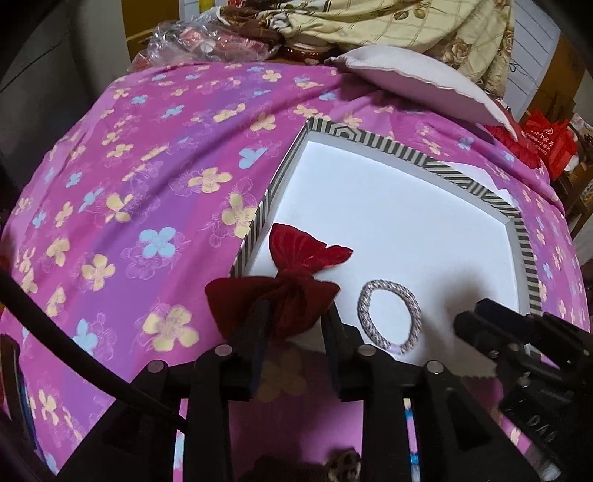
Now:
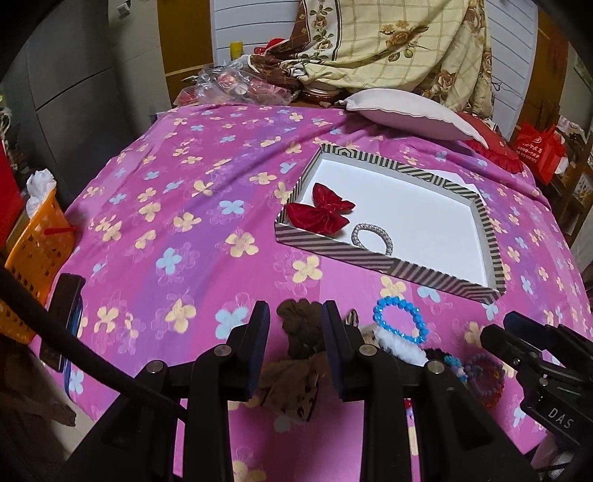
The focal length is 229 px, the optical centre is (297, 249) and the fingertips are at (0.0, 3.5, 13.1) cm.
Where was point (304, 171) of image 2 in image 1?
[279, 168]
